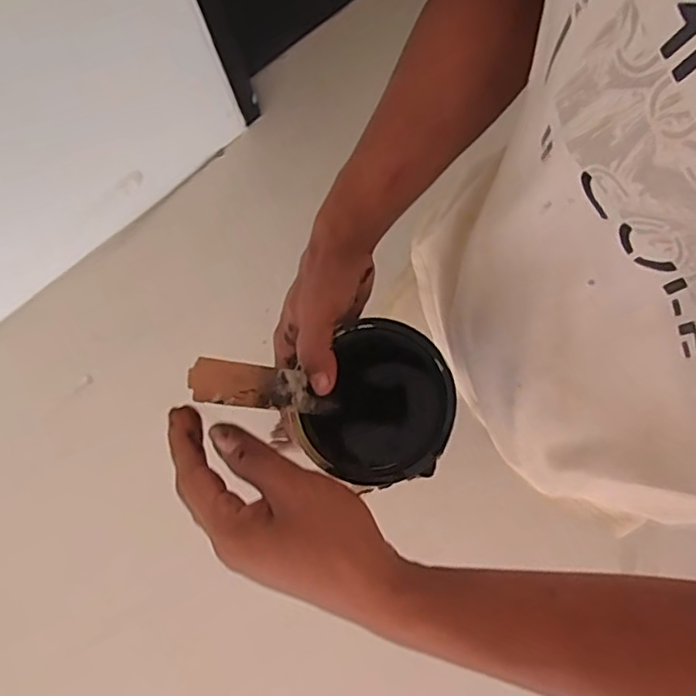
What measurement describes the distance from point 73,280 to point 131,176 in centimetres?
30.1

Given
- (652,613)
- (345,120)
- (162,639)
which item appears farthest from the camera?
(345,120)

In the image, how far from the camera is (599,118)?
0.25m

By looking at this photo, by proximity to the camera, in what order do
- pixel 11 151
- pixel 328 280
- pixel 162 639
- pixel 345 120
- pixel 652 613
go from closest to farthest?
pixel 652 613 → pixel 328 280 → pixel 11 151 → pixel 162 639 → pixel 345 120

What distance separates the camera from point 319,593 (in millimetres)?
300

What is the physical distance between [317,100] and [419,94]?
1277mm

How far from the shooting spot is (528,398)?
42.3 cm

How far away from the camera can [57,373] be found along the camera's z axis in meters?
1.46

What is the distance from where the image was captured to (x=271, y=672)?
1.45m

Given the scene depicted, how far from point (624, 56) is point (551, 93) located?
5.6 centimetres

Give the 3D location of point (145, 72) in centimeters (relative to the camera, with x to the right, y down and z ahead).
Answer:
(-41.6, -56.8, 124.1)

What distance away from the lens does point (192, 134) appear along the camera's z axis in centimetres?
140.2

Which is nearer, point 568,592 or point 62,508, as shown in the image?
point 568,592

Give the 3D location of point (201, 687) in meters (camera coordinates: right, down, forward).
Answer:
(-0.344, 0.797, 1.417)

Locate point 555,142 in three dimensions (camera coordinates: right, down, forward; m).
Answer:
(0.100, -0.099, 0.291)

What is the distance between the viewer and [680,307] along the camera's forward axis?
0.29m

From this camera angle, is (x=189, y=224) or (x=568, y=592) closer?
(x=568, y=592)

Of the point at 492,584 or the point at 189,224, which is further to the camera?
the point at 189,224

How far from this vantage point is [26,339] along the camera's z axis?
1.45 m

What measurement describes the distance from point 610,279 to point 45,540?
4.903 ft

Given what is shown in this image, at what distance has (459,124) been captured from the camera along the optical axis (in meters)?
0.43

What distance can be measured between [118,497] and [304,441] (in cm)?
127.3

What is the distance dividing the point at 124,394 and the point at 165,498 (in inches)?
11.15
